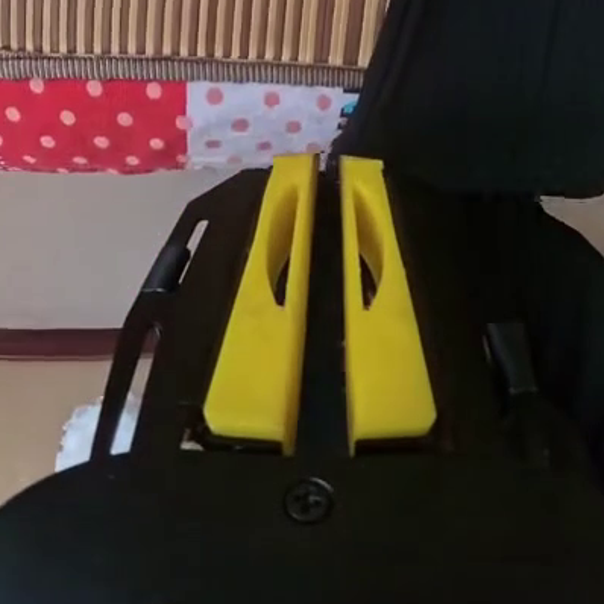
Point column 0, row 160 has a depth from the camera of 0.246 m.
Point column 320, row 94 appears at a camera distance of 0.252 m.
The straight-line distance between point column 575, row 82 and point column 320, row 94 is 0.227 m.
The camera is separated from point column 575, row 82 by 0.279 m.
